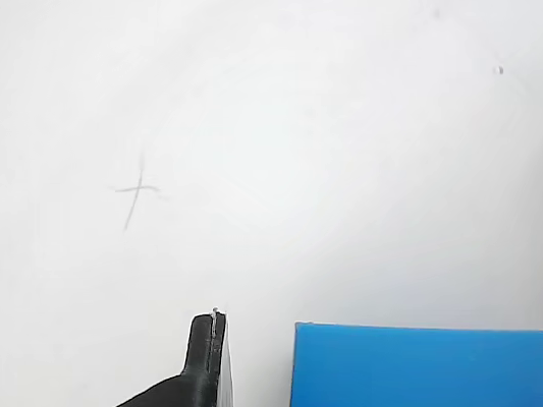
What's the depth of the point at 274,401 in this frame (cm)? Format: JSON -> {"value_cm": 14.7}
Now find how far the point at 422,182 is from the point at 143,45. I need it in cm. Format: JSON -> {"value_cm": 8.1}
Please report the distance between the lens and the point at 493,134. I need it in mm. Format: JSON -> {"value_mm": 162}
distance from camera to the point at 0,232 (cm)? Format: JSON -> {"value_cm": 16.7}
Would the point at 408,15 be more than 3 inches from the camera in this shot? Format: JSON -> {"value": true}
